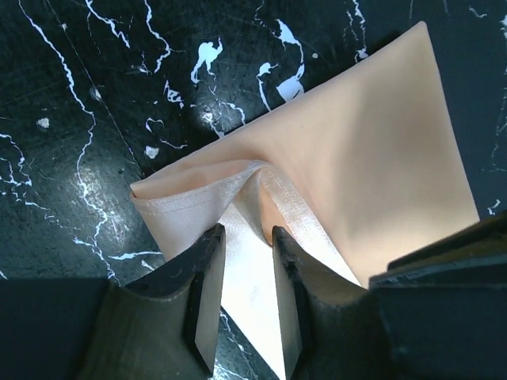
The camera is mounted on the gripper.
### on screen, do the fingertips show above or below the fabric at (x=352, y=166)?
below

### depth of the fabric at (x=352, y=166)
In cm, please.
18.2

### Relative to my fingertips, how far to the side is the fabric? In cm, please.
right: 6.0

